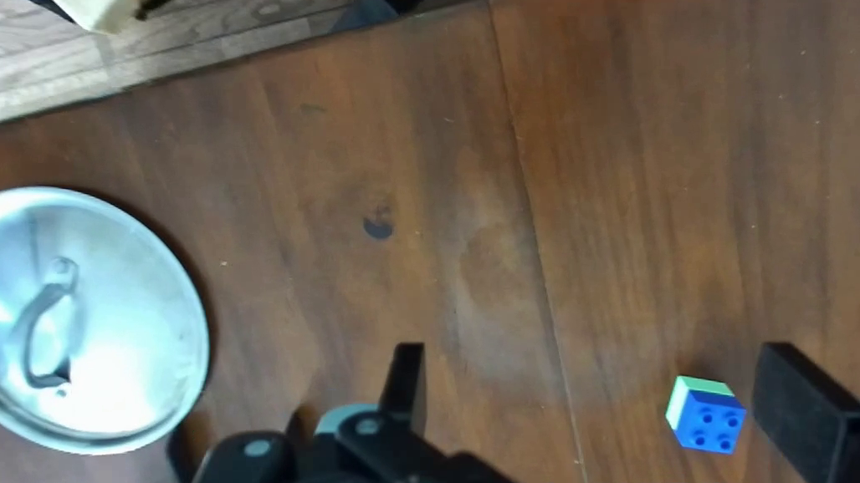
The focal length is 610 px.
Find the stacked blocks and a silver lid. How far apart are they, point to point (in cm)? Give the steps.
Stacked blocks: pixel (710, 424), depth ≈ 37.7 cm
Silver lid: pixel (123, 323), depth ≈ 42.3 cm
Difference across the image ≈ 39.2 cm
Depth difference = 42.3 - 37.7 = 4.6 cm
Straight-line distance = sqrt(difference across the image^2 + depth difference^2) = sqrt(39.2^2 + 4.6^2) = 39.5 cm
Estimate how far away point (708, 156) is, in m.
0.37
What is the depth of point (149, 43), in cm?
110.6
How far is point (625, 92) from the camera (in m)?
0.36
